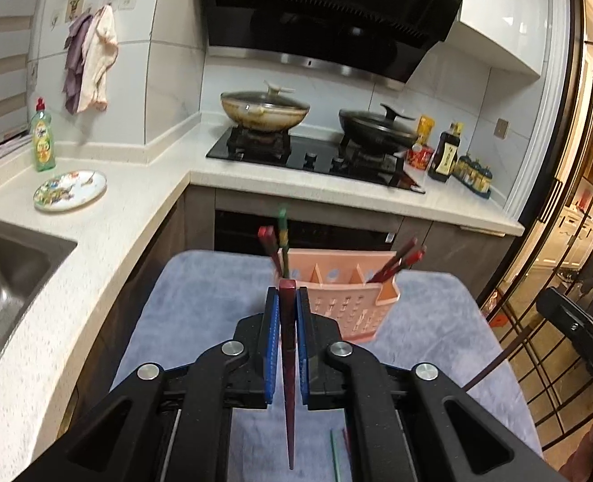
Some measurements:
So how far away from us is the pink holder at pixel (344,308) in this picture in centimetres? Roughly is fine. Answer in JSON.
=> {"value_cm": 36}
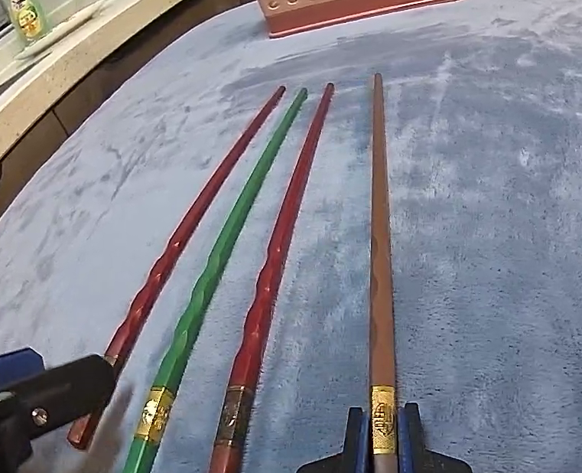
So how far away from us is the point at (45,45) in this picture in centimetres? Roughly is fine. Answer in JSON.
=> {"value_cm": 69}
